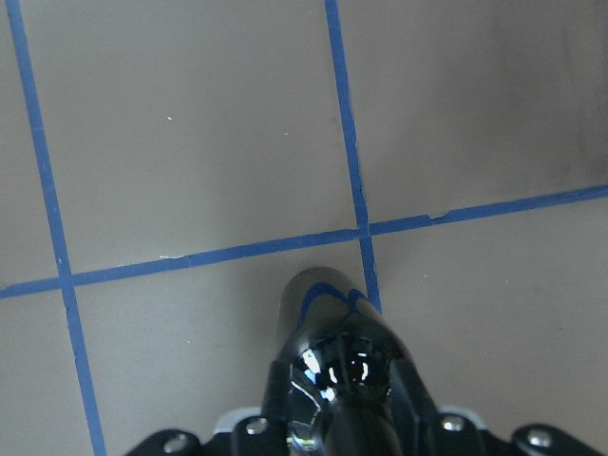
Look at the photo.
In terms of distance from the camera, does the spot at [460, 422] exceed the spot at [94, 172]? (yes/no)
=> no
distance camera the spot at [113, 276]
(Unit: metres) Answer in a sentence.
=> The camera sees the spot at [113, 276] at a depth of 0.353 m.
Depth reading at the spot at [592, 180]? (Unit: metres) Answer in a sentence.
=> Relative to the camera, the spot at [592, 180] sits at a depth of 0.364 m.
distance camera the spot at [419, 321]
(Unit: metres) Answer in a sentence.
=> The spot at [419, 321] sits 0.365 m from the camera.
